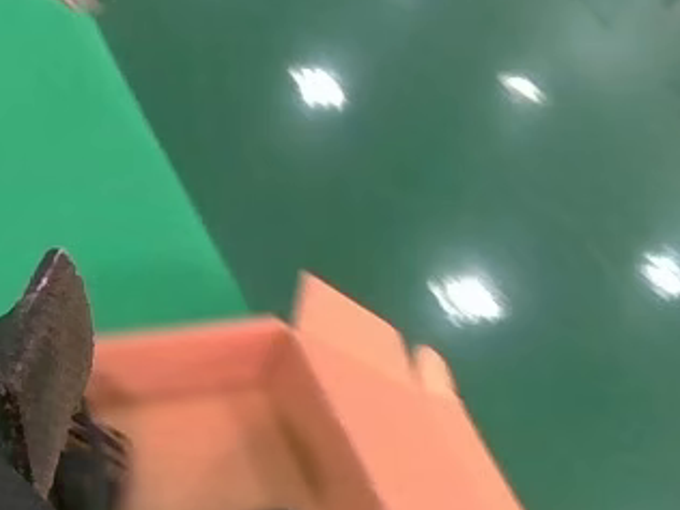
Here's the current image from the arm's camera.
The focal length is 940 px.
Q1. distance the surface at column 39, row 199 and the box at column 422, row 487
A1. 34.6 centimeters

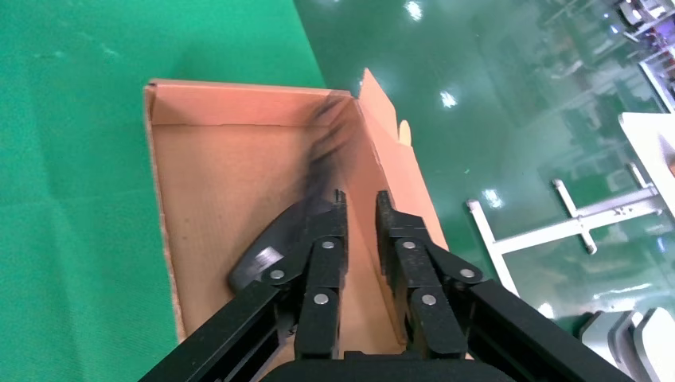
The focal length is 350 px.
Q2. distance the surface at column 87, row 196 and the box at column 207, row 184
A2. 9.0 centimeters

